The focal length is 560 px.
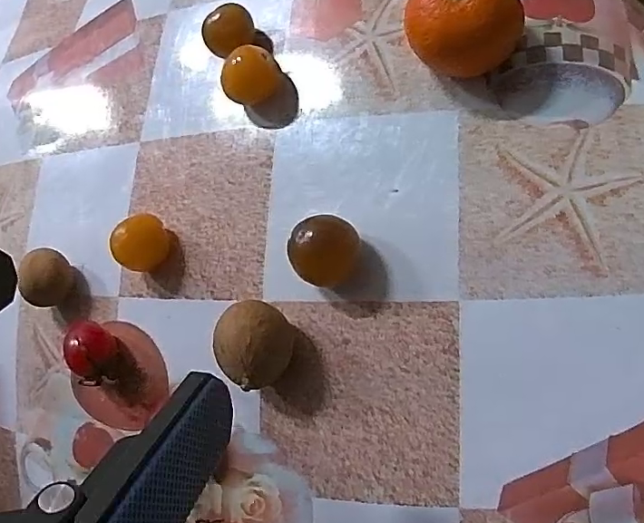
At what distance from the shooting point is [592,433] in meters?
0.143

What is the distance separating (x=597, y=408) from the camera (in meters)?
0.144

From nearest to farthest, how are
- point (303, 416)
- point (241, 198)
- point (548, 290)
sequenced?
point (548, 290), point (303, 416), point (241, 198)

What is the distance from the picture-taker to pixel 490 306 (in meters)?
0.161

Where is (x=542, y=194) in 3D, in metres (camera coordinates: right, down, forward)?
(0.067, -0.020, 0.161)

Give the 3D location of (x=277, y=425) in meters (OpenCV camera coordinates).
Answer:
(-0.016, 0.053, 0.178)

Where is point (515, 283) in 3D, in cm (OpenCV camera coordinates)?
(5.7, 0.7, 15.9)

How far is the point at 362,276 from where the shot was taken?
0.177 meters

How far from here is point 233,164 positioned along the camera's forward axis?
0.202 metres

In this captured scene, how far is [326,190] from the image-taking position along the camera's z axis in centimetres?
18.7

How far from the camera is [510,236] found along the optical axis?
162 mm

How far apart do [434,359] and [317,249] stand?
4.8 cm

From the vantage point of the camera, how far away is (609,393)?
14.3 centimetres

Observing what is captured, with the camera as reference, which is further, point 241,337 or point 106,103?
point 106,103

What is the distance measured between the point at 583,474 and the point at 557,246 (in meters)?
0.070

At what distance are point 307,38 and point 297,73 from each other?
0.016 metres

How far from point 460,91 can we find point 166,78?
0.411ft

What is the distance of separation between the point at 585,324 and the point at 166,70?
192mm

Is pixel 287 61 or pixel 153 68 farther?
pixel 153 68

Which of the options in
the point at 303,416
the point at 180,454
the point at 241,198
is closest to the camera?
the point at 180,454

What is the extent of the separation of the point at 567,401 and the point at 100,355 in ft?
0.523

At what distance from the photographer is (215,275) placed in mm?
196

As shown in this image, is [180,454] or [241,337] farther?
[241,337]
